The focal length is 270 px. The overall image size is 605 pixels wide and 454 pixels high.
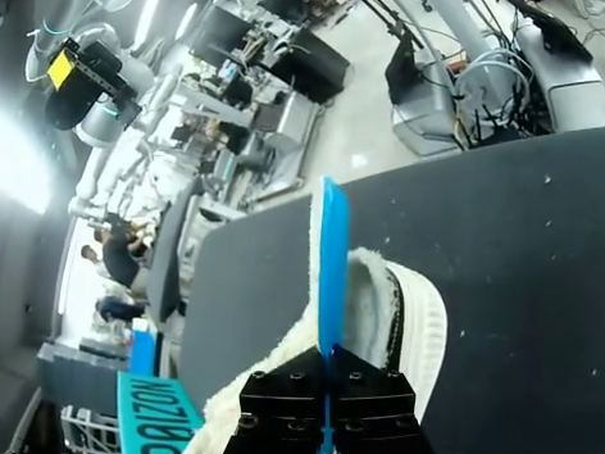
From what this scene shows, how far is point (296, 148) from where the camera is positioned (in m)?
1.92

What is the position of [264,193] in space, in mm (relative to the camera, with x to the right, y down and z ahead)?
(-300, -271, 2128)

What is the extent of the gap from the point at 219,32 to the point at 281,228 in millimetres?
2034

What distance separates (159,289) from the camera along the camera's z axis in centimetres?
121.1

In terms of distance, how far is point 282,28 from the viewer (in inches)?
127.25

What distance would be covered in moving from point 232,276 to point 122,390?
1.112 feet

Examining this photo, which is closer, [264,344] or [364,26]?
[264,344]

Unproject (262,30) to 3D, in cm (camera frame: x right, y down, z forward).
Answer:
(-71.9, -319.3, 350.0)

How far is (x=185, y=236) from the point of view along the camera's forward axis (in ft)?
3.80

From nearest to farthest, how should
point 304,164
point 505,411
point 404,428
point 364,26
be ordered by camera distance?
point 404,428 < point 505,411 < point 304,164 < point 364,26

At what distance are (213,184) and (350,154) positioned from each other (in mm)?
2037

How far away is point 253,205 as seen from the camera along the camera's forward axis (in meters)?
2.32

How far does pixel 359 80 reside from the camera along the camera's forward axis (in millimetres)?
1761

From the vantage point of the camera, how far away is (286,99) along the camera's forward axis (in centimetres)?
189.1

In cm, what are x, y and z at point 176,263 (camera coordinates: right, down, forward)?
(-57.1, 15.2, 112.0)

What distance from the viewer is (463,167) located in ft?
0.55

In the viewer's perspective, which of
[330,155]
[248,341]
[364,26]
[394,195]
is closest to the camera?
[394,195]

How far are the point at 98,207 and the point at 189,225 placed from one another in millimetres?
577

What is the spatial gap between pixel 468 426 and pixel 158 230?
2.66 metres

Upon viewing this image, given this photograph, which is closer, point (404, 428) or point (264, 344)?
point (404, 428)

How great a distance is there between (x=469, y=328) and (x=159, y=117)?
2.03m

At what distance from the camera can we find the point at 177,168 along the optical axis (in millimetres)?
3800
